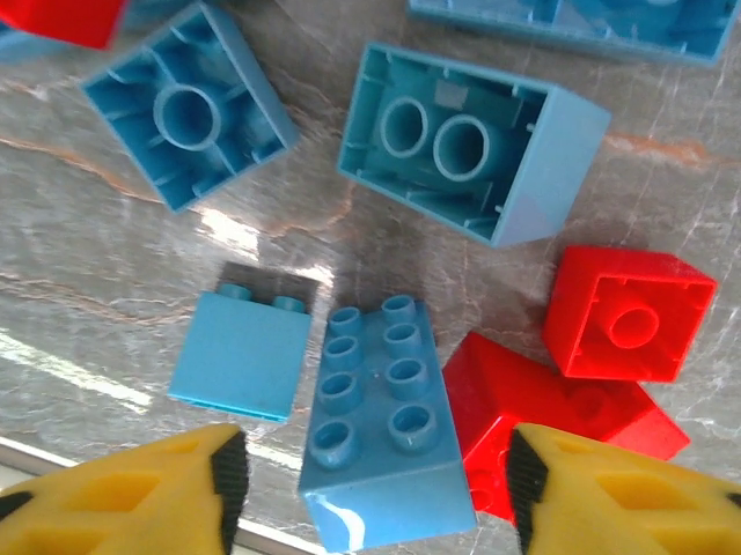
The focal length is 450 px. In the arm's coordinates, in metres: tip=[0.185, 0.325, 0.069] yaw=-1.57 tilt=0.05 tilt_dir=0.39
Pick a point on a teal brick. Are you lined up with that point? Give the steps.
Teal brick: pixel (388, 416)
Going straight down, the gripper lands at: (377, 443)
Offset right in the picture ≈ 0.003 m
Offset up in the picture ≈ 0.004 m
Picture right, in the arm's axes = (cos(yaw), sin(yaw)) = (cos(-1.57), sin(-1.57)) = (0.001, -1.000)
Picture up, in the arm's axes = (-sin(yaw), cos(yaw)) = (1.000, 0.001)
Move = offset right × picture right + offset up × picture up = 0.003 × (0.001, -1.000) + 0.004 × (1.000, 0.001) = (0.004, -0.003) m
New position = tip + move = (0.185, 0.325) + (0.004, -0.003) = (0.189, 0.322) m
Length of the move = √(0.004² + (-0.003)²) = 0.005 m
Lined up (within 0.02 m)? 0.005 < 0.02, so yes
